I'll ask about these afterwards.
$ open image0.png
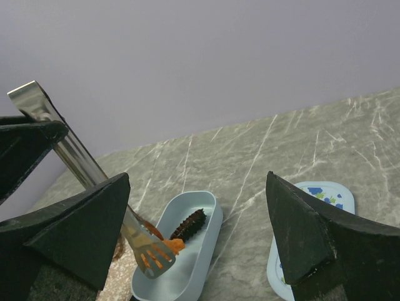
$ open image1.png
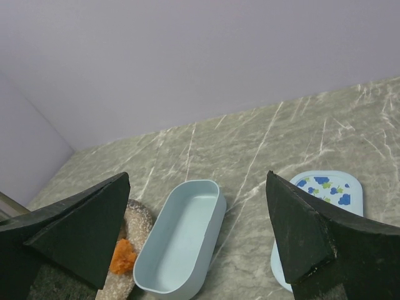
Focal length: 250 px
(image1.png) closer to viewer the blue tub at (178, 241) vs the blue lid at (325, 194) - the blue lid
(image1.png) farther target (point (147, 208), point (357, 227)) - point (147, 208)
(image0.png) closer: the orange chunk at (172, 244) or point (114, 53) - the orange chunk at (172, 244)
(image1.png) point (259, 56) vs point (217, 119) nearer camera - point (259, 56)
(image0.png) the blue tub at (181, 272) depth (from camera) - 15 inches
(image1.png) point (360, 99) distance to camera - 19 inches
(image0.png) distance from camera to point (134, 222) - 12 inches
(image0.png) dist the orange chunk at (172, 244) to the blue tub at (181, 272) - 3 inches
